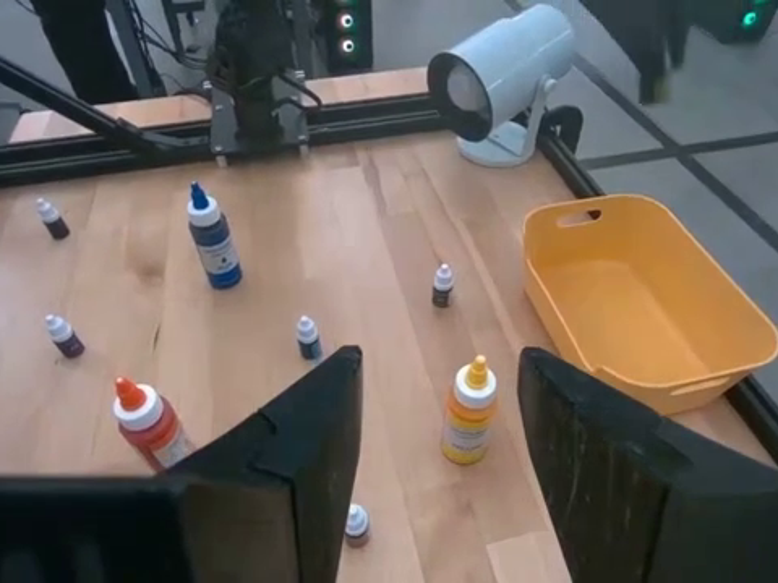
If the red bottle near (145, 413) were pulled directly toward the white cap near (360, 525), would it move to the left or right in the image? right
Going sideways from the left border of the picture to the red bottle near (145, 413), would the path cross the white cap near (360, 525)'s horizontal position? no
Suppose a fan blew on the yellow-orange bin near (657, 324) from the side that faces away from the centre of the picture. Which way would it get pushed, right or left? left
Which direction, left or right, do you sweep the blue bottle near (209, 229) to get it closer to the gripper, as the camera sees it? right
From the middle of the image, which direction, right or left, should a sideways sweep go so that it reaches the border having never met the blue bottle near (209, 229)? right
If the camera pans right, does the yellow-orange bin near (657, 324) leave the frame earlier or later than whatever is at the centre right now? later
